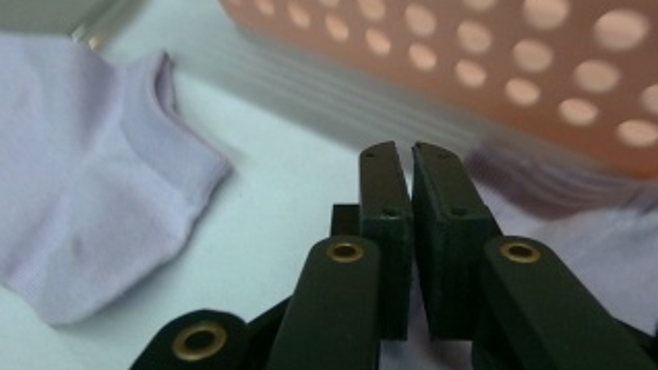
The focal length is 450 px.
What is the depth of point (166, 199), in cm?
14.6
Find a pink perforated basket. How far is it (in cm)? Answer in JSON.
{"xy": [592, 21], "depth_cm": 8.9}
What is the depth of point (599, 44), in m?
0.093
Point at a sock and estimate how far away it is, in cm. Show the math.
Location: (75, 176)
Edges: (54, 323), (82, 48)
Apparent span = sqrt((82 - 54)**2 + (323 - 48)**2) = 276 px
Actual span ~ 9.4 cm
Depth = focal length * actual span / apparent span = 450 * 9.4 / 276 = 15.3 cm
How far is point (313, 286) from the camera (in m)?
0.063
